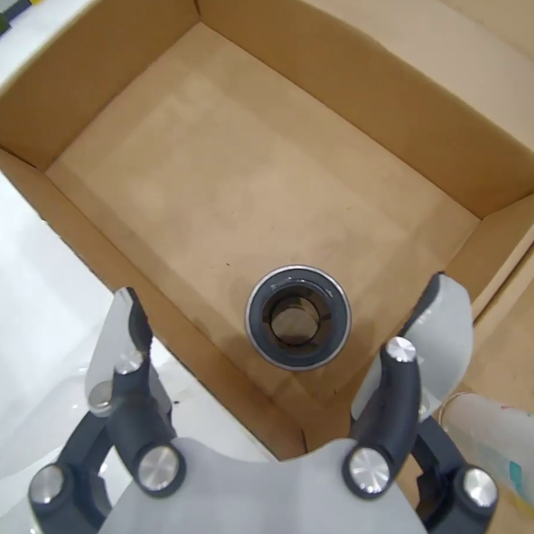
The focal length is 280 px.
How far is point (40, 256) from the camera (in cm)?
22.9
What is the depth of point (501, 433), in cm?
13.0
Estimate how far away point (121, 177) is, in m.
0.230
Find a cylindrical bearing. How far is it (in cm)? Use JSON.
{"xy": [298, 316], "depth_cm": 20.1}
